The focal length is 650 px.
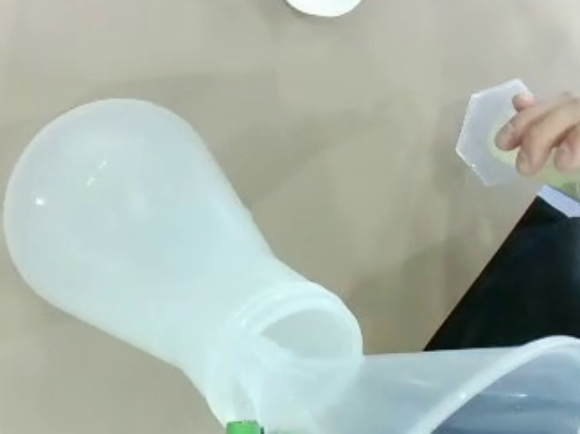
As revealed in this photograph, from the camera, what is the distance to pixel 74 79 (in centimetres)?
27.8

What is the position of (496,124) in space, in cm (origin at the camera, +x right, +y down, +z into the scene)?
(14.1, -6.5, 43.0)

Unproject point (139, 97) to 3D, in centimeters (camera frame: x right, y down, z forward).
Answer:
(-7.0, -5.7, 29.7)

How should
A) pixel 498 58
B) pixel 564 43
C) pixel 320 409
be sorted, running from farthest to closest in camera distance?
pixel 564 43 → pixel 498 58 → pixel 320 409

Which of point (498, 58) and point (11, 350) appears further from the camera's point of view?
point (498, 58)

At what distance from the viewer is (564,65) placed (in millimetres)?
460

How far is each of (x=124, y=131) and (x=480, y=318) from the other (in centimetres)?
30.4

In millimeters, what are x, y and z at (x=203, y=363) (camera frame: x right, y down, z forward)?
(-23, 39, 169)

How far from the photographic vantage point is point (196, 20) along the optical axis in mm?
301

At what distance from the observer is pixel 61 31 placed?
0.268 meters

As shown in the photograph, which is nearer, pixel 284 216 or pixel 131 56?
pixel 131 56

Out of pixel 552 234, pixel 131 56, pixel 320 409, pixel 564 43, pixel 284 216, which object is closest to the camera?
pixel 320 409

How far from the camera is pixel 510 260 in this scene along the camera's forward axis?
0.489 m

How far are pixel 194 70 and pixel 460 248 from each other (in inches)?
9.40

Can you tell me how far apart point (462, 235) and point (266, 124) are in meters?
0.183

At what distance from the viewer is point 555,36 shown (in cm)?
44.4

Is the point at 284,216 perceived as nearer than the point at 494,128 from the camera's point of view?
Yes

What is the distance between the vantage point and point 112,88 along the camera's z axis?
0.947ft

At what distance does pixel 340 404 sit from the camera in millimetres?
130

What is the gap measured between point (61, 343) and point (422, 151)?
0.244 meters

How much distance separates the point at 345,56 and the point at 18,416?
26.1cm

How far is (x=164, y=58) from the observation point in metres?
0.298

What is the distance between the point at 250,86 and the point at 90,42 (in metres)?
0.086
